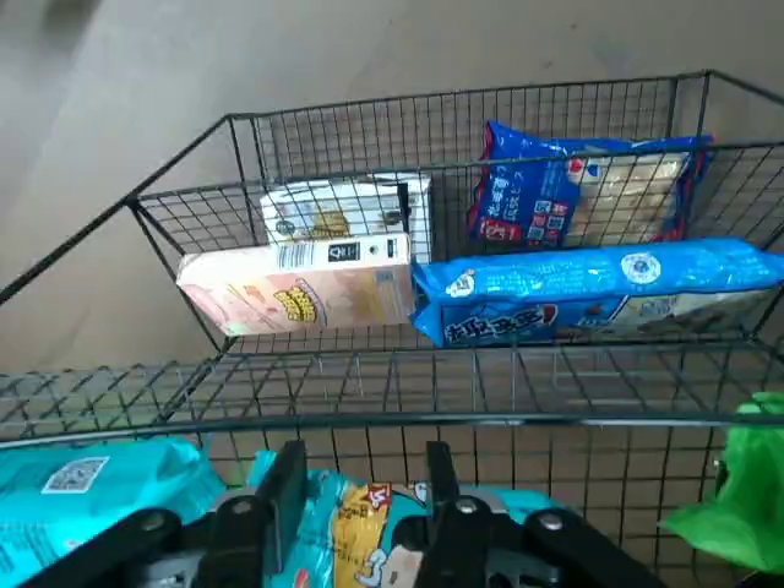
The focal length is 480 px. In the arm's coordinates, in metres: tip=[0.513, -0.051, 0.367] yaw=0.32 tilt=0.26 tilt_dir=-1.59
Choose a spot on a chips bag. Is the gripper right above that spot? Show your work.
Chips bag: at (357, 534)
Spot straight below the gripper: (403, 286)
Gap right in the picture ≈ -0.002 m
Gap up in the picture ≈ -0.018 m
Picture right, in the arm's axes = (cos(yaw), sin(yaw)) = (cos(0.32), sin(0.32)) = (0.949, 0.315)
Picture up, in the arm's axes = (-sin(yaw), cos(yaw)) = (-0.315, 0.949)
Move = gap right × picture right + gap up × picture up = -0.002 × (0.949, 0.315) + (-0.018) × (-0.315, 0.949) = (0.004, -0.018) m
New position = tip + move = (0.513, -0.051) + (0.004, -0.018) = (0.517, -0.069) m
Distance to move = √(0.004² + (-0.018)²) = 0.018 m
Lined up (within 0.02 m)? 0.018 < 0.02, so yes
